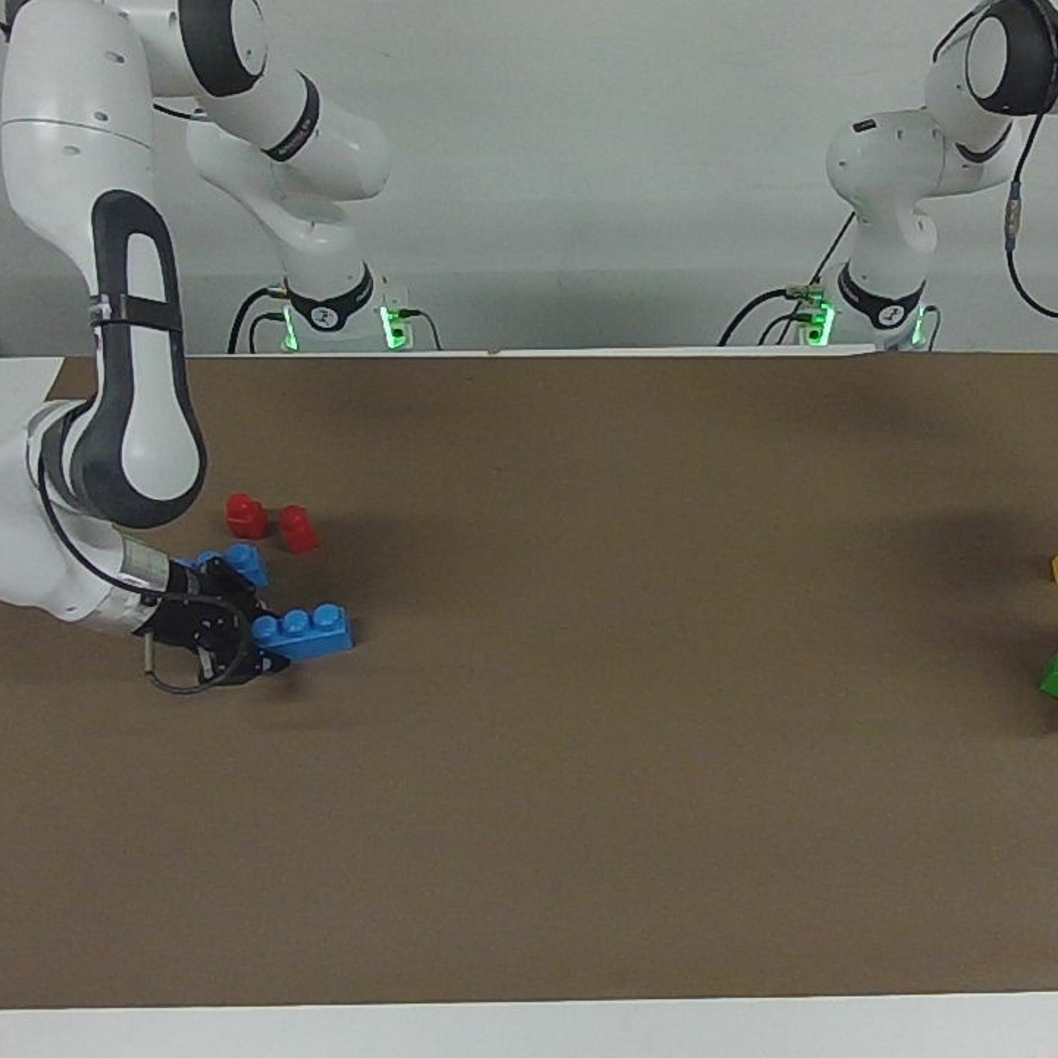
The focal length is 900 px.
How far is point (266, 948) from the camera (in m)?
0.80
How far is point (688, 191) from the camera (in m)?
1.76
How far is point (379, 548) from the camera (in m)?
1.05
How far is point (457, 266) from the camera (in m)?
1.88
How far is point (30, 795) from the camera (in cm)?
87.8
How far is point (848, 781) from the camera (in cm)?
90.1
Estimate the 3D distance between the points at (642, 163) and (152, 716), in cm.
129.2
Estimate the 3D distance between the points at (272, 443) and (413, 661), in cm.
37.5
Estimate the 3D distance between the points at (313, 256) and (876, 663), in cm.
88.9
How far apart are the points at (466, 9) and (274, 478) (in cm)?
88.3
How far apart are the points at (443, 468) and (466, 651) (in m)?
0.26
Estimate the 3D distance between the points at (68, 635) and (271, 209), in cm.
57.5
